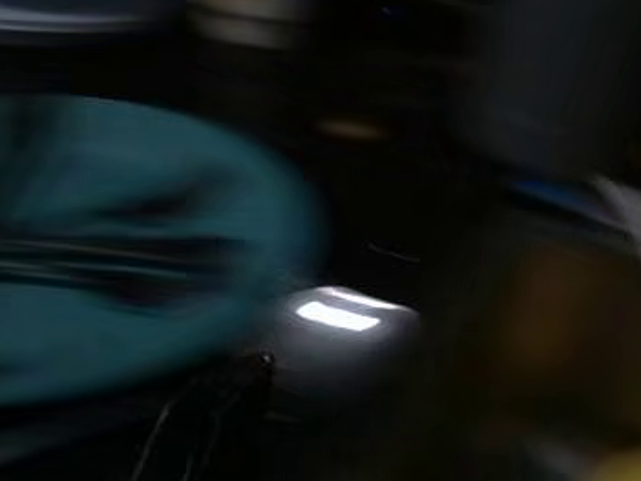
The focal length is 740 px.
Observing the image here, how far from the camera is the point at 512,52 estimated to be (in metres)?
0.380

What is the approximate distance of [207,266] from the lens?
0.299 m

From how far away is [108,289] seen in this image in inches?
11.06

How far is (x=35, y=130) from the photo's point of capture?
1.206 ft

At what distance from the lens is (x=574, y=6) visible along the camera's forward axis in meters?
0.351

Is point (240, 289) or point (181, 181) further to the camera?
point (181, 181)

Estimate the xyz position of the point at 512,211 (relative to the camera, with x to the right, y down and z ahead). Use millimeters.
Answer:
(114, -18, 429)

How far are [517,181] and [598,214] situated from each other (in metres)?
0.055

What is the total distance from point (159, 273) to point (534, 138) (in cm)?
21.3

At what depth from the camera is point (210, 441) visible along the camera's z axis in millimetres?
82

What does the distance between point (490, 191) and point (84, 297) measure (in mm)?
237

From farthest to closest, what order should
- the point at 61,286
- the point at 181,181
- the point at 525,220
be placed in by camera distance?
the point at 525,220 > the point at 181,181 > the point at 61,286

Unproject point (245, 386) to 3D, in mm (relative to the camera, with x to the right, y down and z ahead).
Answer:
(-9, 18, 94)

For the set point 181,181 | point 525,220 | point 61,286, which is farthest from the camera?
point 525,220

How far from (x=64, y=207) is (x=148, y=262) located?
52mm

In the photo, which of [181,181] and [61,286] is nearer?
[61,286]

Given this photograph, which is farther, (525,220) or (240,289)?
(525,220)

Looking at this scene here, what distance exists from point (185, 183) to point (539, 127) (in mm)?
186

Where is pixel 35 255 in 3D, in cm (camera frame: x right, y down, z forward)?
(-10.7, 0.5, 29.4)

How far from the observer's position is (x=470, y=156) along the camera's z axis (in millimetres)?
417

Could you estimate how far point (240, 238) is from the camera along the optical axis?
12.45 inches

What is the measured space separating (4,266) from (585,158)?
0.284 meters

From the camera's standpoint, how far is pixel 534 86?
14.94 inches
